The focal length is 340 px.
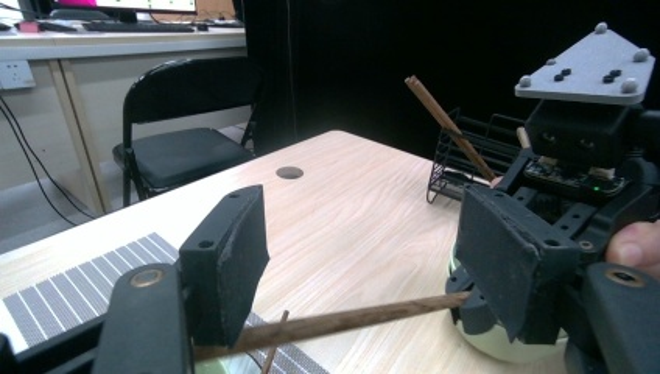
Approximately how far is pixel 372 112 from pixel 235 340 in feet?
4.488

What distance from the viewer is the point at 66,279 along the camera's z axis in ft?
1.178

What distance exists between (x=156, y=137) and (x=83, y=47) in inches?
16.14

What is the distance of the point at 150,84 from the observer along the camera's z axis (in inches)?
32.86

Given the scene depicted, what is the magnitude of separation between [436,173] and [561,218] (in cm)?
41.7

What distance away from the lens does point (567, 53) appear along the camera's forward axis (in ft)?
0.625

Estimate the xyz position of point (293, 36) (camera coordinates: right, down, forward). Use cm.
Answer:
(-17.0, -68.7, 154.1)

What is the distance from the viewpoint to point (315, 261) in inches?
16.40

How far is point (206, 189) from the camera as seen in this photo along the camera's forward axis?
1.772ft

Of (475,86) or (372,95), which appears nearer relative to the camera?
(475,86)

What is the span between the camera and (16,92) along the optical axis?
1.129 metres

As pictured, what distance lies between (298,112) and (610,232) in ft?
5.369

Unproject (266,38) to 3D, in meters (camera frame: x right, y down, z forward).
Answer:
(-0.285, -0.665, 1.507)

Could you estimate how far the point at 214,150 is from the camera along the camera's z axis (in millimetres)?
1199

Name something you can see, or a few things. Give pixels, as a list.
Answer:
- chopstick [351,320]

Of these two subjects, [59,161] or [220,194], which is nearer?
[220,194]

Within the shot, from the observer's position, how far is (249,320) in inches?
13.14

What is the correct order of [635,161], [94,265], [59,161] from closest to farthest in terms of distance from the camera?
1. [635,161]
2. [94,265]
3. [59,161]
